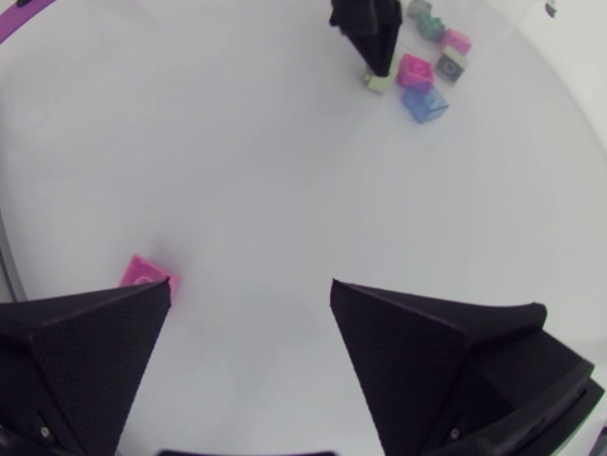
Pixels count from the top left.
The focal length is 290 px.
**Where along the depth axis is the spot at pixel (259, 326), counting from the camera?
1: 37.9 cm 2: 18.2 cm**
2

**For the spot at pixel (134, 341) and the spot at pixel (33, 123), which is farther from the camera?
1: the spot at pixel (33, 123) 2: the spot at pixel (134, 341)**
1

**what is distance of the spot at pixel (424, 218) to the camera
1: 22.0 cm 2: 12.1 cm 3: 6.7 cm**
1

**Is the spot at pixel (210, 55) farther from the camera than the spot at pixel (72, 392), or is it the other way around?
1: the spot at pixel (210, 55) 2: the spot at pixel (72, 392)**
1

